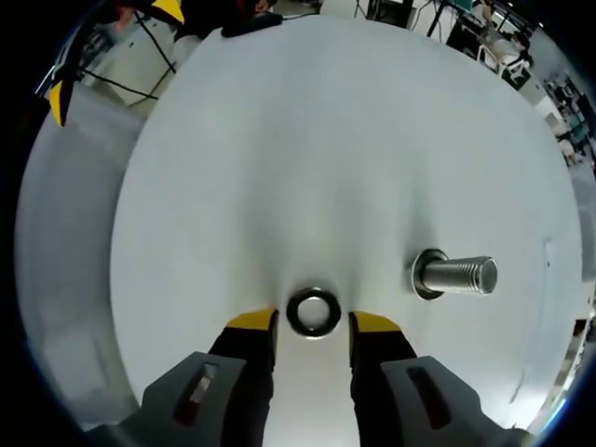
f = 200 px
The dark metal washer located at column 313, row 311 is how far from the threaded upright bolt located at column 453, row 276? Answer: 3.4 inches.
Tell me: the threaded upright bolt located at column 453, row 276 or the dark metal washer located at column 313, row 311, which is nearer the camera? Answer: The threaded upright bolt.
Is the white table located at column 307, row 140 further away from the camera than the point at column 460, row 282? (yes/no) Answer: Yes.
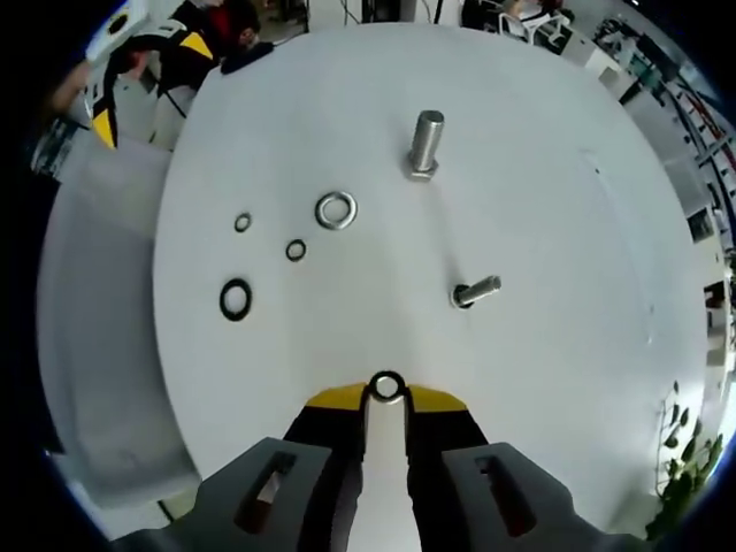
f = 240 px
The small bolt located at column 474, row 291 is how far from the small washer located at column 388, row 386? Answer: 3.1 inches.
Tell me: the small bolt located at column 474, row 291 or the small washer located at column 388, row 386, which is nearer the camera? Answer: The small washer.
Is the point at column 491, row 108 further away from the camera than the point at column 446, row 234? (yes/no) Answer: Yes.
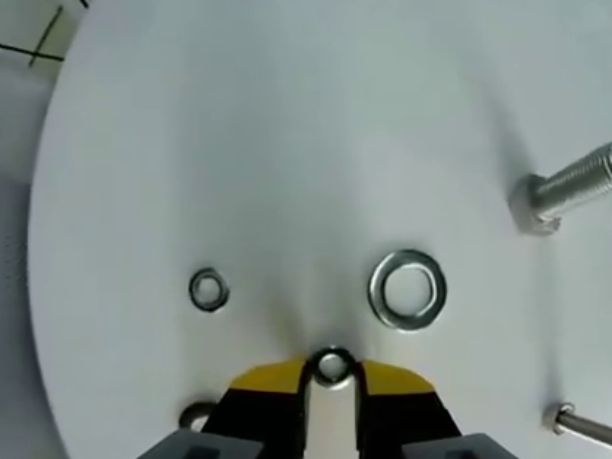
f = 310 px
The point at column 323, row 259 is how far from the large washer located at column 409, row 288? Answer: 1.5 inches.
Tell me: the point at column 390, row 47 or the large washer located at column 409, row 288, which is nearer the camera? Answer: The large washer located at column 409, row 288.
